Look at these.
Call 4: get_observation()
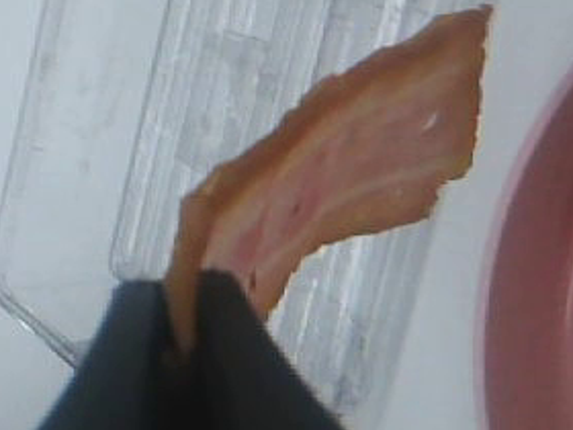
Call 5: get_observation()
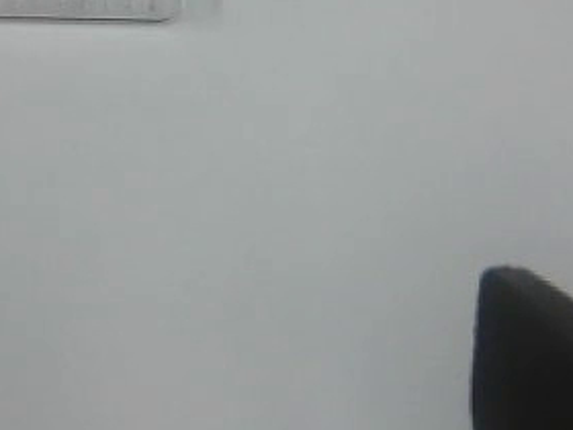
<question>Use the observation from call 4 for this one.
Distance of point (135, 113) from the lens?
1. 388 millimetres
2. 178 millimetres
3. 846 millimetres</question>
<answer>1.</answer>
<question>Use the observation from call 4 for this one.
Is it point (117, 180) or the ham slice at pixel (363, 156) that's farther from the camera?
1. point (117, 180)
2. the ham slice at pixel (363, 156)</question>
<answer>1.</answer>
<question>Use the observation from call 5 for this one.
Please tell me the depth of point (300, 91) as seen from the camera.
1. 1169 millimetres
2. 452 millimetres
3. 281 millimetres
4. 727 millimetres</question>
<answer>2.</answer>
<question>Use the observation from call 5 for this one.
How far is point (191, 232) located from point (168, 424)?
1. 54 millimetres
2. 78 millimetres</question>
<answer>2.</answer>
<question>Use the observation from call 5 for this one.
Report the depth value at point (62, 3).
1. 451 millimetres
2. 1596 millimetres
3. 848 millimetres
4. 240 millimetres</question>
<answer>1.</answer>
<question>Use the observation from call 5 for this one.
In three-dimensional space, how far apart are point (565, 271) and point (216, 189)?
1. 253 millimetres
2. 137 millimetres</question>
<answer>2.</answer>
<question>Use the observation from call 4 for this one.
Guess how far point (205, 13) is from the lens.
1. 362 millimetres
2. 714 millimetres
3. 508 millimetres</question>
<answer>1.</answer>
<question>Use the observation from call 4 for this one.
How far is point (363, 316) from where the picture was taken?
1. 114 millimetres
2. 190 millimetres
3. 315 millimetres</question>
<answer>3.</answer>
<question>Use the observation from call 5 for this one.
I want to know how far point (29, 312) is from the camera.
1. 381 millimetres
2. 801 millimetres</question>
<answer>1.</answer>
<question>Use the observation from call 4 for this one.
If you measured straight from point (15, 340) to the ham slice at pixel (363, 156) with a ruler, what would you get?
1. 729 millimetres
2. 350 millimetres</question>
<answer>2.</answer>
